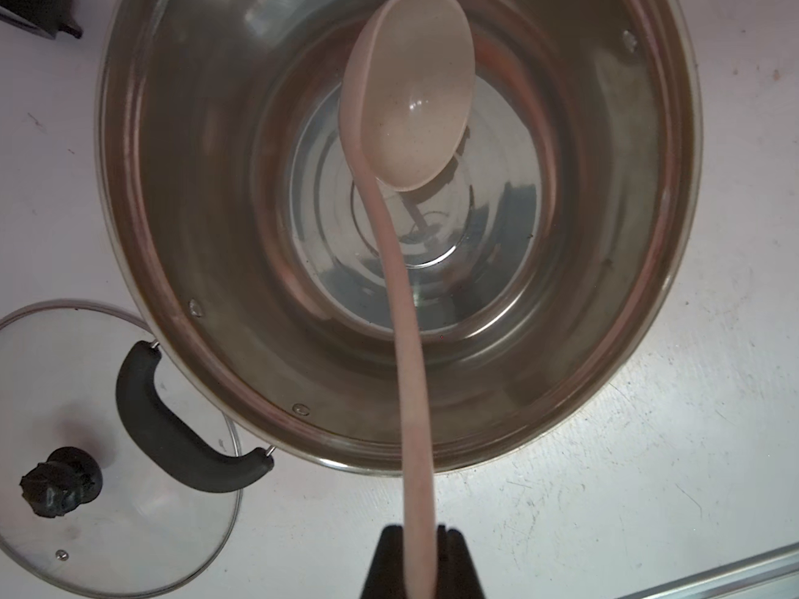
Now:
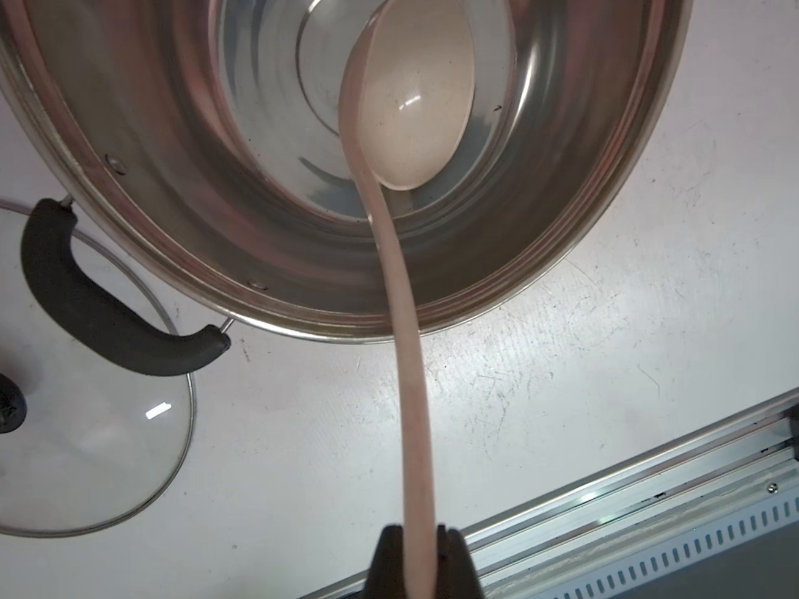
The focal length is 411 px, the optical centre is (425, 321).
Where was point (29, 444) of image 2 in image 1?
[101, 516]
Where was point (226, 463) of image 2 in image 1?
[265, 545]
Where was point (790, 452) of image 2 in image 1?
out of view
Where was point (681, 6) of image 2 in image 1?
[688, 192]
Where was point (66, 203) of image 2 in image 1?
[154, 344]
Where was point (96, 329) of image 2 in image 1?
[166, 452]
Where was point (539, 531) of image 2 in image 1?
out of view
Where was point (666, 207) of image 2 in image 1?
[701, 328]
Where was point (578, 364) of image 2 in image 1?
[612, 478]
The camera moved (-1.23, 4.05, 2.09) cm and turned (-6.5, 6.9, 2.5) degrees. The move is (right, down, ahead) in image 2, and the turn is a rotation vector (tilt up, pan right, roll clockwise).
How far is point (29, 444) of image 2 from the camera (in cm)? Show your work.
Match in image 1: (101, 516)
Lens distortion: small, but non-square pixels can throw off triangulation
Depth by eye ≈ 31.3 cm
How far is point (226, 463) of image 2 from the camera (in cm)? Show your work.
Match in image 1: (265, 545)
Lens distortion: small, but non-square pixels can throw off triangulation
Depth by eye ≈ 33.8 cm
